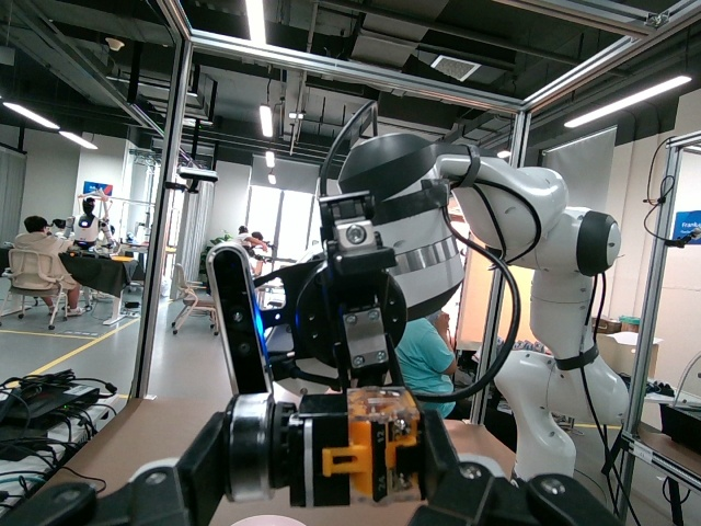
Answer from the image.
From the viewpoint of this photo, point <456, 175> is 51.1 cm away.
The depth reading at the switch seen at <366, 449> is 13.7 cm.
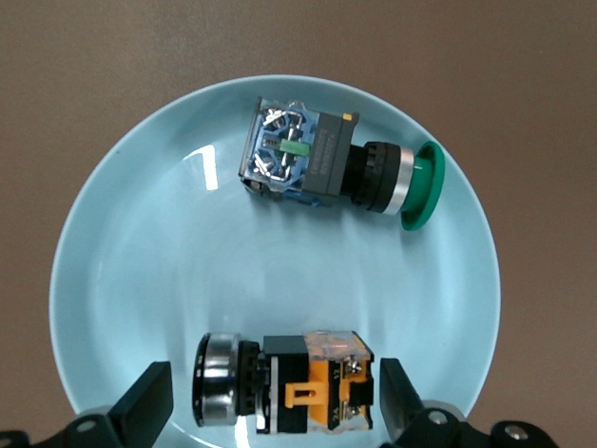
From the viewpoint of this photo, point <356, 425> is 13.6 cm away.
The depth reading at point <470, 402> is 15.8 cm.
